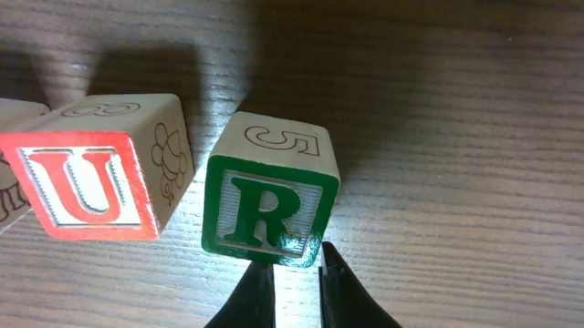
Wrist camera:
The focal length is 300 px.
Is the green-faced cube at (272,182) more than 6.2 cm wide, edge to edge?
nope
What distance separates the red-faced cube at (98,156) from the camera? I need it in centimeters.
The camera is 6.5 cm from the red-faced cube at (98,156).
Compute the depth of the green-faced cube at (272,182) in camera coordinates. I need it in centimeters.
6.9 cm.
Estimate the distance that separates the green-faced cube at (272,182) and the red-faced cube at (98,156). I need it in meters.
They're about 0.039 m apart.
